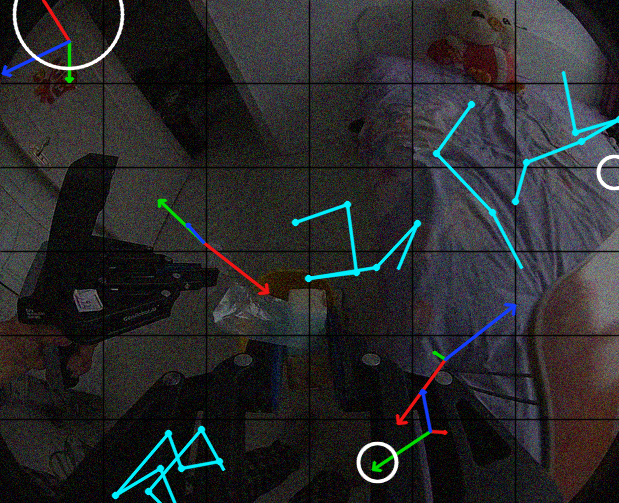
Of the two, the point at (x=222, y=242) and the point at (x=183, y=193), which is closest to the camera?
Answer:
The nearer one is the point at (x=222, y=242).
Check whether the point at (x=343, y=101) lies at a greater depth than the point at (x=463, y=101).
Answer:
Yes
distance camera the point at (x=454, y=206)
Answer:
I'd say 361 millimetres.
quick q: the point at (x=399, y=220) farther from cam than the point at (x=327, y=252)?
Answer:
No
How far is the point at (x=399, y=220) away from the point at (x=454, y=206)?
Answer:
Approximately 109 millimetres.
